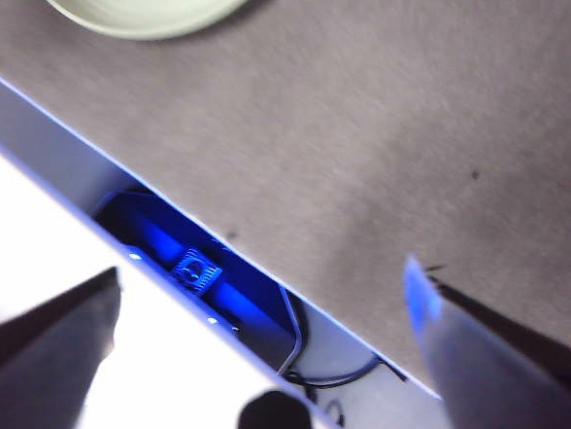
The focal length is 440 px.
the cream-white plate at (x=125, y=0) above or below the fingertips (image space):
above
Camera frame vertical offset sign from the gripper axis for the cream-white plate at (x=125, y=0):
up
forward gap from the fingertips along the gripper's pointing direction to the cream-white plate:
227 mm
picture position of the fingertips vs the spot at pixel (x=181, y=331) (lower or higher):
higher
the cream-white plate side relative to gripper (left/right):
left
